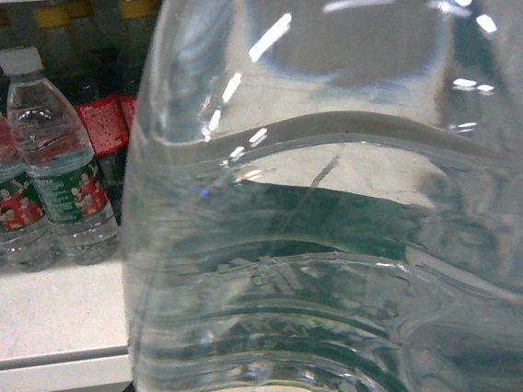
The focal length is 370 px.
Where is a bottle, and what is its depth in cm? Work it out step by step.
Location: (51, 138)
Endpoints: (9, 48), (105, 258)
Apparent size = √((105 - 9)² + (258 - 48)²) = 231 px
True size ≈ 22.0 cm
Depth = focal length · true size / apparent size = 370 · 22.0 / 231 = 35.2 cm
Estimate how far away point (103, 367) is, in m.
0.321
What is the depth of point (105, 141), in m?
0.397
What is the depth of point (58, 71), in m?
0.376
